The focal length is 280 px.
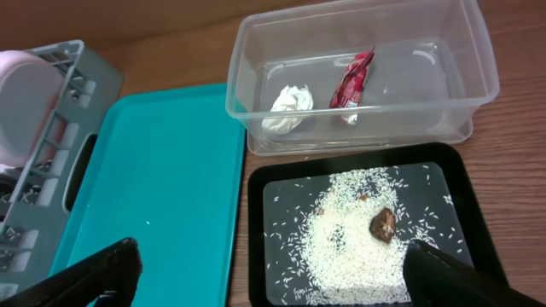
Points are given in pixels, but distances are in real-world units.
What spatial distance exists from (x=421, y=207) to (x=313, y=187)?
14.1 centimetres

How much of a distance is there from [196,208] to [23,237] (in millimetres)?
258

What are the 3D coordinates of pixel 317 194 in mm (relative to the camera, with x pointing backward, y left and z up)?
(-393, -67, -60)

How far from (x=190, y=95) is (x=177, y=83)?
0.061m

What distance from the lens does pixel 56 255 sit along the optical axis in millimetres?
442

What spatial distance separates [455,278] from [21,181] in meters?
0.545

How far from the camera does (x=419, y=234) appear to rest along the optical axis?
33.9 centimetres

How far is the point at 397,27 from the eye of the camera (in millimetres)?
422

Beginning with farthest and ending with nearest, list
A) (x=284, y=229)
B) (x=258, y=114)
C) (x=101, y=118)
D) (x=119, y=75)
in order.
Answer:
(x=119, y=75)
(x=101, y=118)
(x=284, y=229)
(x=258, y=114)

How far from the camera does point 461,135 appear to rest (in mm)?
371

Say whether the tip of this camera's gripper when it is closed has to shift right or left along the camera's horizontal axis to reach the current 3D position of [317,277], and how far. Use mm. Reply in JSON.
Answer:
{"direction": "right", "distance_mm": 60}

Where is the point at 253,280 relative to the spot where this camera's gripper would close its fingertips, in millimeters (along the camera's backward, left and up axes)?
(-254, 21, -127)

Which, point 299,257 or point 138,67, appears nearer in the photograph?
point 299,257

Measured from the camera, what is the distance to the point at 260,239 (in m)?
0.384

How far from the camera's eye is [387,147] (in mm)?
394

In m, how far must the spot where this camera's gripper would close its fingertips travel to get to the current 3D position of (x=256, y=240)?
0.298

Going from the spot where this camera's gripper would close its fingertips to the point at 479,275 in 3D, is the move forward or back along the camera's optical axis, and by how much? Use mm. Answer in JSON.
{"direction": "back", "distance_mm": 27}

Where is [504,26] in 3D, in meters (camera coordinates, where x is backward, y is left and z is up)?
(-0.432, -0.369, 0.198)

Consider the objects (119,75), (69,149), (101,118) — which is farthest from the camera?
(119,75)

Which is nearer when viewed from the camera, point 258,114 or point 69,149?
point 258,114

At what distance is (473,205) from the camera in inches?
12.26

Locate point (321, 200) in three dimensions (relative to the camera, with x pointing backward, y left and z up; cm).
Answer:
(-38.8, -7.1, -6.8)

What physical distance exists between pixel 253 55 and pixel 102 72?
0.330 meters

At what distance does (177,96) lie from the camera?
537 millimetres

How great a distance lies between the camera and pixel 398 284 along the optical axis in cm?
32.3

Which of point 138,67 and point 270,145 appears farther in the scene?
point 138,67

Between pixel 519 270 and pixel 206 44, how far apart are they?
62.4 centimetres
